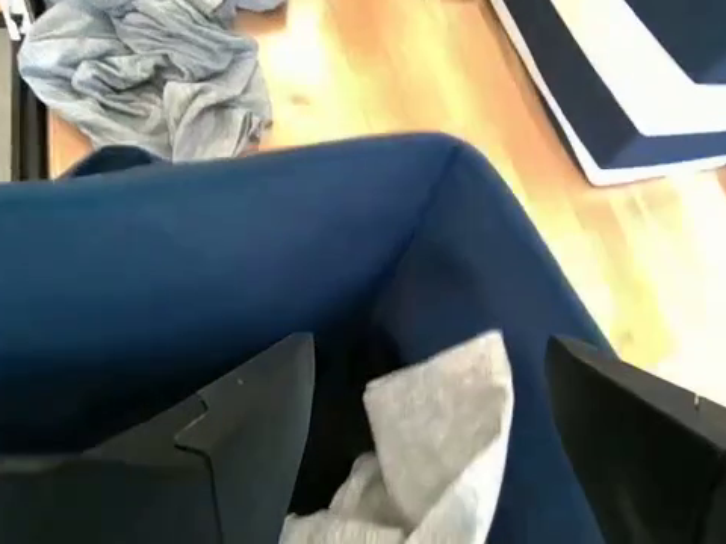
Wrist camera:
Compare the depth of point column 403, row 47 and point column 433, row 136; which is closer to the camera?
point column 433, row 136
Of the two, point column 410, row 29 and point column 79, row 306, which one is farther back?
point column 410, row 29
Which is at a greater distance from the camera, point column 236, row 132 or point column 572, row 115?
point column 572, row 115
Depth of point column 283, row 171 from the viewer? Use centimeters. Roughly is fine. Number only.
17
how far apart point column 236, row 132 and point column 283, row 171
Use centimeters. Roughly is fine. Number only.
30
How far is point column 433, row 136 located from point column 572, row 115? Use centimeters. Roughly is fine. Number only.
41
